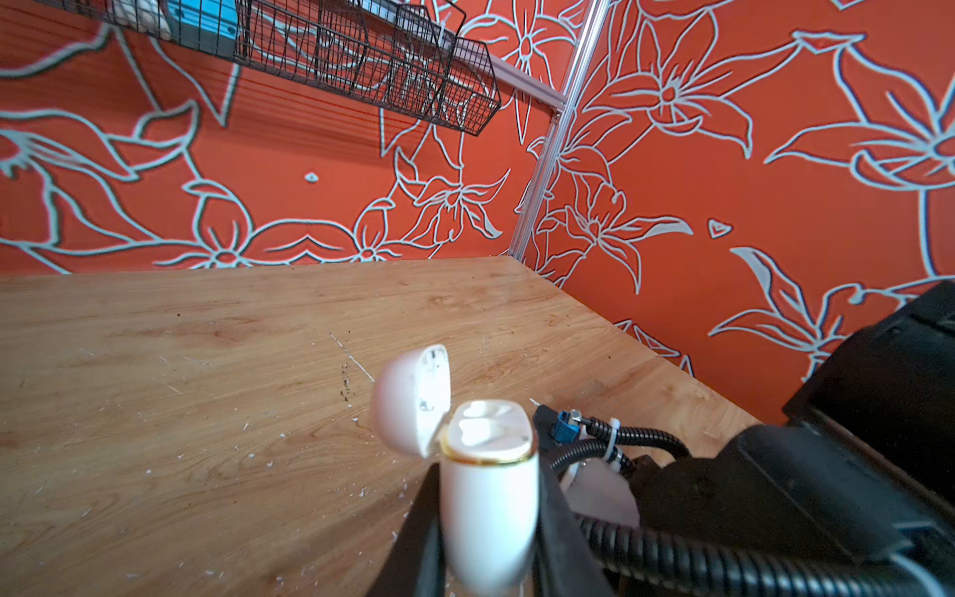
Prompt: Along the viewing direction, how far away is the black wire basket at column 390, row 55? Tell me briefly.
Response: Around 52.6 cm.

